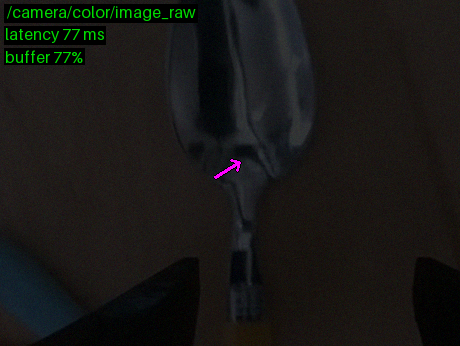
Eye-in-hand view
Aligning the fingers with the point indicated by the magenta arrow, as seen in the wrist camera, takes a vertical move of 1.0in up.
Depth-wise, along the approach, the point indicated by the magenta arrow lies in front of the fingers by 0.7in.
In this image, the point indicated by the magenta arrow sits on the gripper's left.
